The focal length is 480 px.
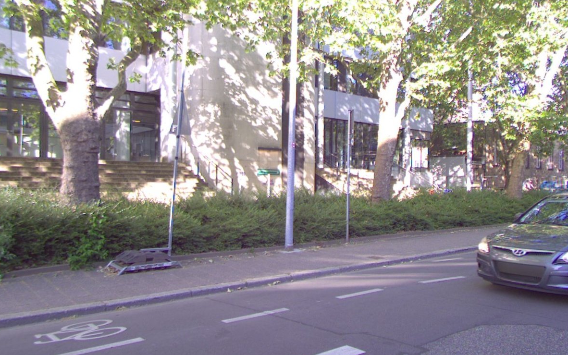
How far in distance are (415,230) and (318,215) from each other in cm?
358

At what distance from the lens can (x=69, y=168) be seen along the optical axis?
844cm

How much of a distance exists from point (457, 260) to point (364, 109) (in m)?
23.0

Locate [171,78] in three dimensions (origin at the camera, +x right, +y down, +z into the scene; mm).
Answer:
(-4432, -3748, 18768)

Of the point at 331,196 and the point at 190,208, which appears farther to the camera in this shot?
the point at 331,196

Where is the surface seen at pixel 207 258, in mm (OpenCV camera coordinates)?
(-1474, 1493, 9147)

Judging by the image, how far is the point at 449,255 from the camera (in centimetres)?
1090

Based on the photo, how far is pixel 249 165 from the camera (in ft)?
65.6

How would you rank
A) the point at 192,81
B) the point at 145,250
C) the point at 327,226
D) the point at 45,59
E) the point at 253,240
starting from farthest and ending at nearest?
the point at 192,81 → the point at 327,226 → the point at 253,240 → the point at 45,59 → the point at 145,250

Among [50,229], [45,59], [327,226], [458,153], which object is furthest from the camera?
[458,153]

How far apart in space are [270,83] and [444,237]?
1044cm

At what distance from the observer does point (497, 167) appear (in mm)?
49973

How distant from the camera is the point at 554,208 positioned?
7.79 metres

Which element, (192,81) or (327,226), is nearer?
(327,226)

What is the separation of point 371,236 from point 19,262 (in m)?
8.30

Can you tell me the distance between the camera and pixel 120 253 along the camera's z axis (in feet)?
25.9

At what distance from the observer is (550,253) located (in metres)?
6.35

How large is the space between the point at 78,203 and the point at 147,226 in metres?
1.33

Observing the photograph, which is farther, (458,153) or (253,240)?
(458,153)

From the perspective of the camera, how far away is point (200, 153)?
62.5 ft

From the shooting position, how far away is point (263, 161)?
20454mm

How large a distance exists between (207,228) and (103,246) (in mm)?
2318

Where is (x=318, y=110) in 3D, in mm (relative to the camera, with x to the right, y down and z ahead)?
(1763, -3280, 24144)
